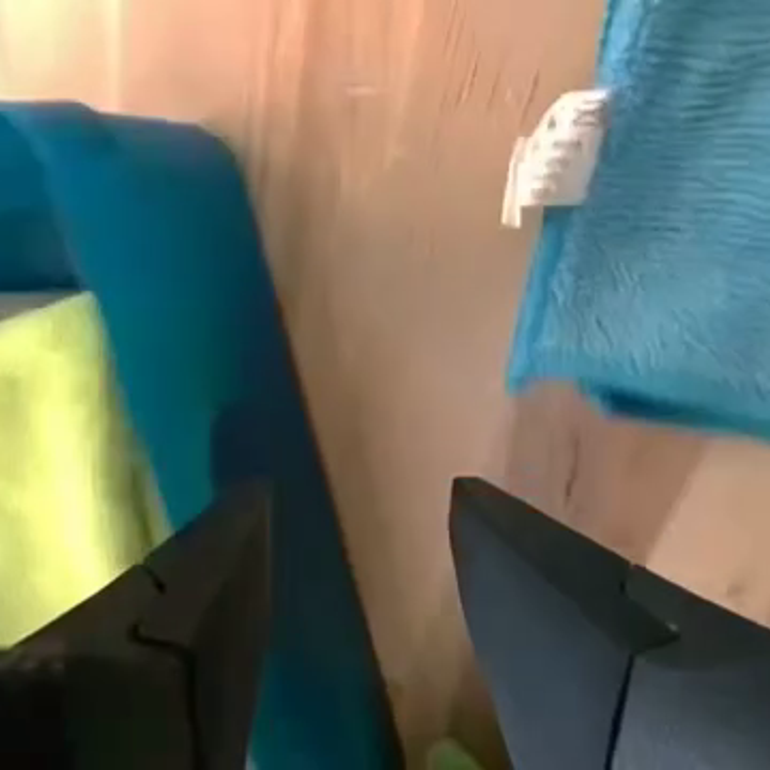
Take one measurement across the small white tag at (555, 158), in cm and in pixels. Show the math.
Real span ≈ 1.7 cm
Edge pixels: (513, 146), (591, 169)
Apparent span = √((591 - 513)² + (169 - 146)²) = 81 px
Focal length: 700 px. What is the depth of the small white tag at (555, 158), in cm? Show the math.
Distance = focal length · real span / apparent span = 700 · 1.7 / 81 = 14.7 cm
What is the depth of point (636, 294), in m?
0.144
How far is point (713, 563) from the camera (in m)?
0.155
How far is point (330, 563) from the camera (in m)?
0.206
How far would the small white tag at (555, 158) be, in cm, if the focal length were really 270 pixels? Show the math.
Distance = focal length · real span / apparent span = 270 · 1.7 / 81 = 5.7 cm
